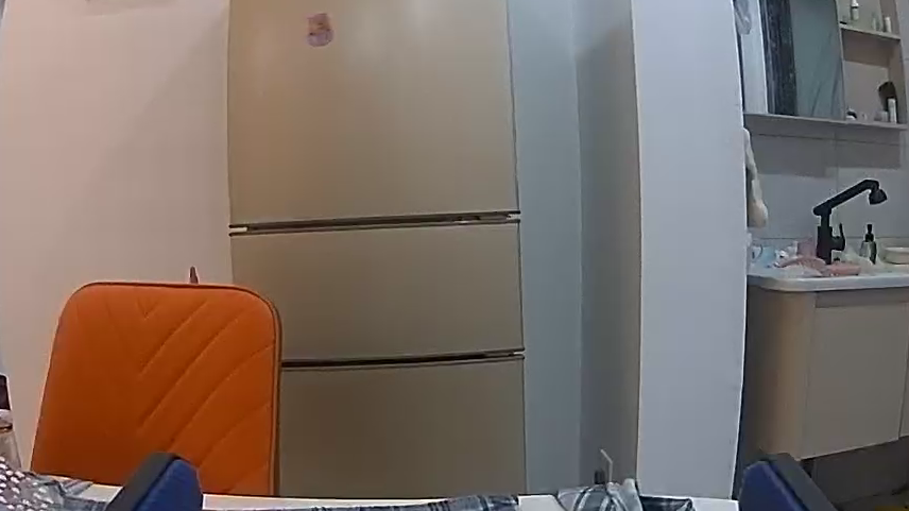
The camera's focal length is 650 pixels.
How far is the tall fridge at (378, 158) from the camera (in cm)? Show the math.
Physical span ≈ 50.9 cm
Edge pixels: (230, 163), (514, 154)
Span in pixels = √((514 − 230)² + (163 − 154)²) = 284 px
Depth = focal length × physical span / span in pixels = 650 × 50.9 / 284 = 116.5 cm
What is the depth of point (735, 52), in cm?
123.7
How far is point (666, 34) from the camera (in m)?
1.225
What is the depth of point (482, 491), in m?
1.175
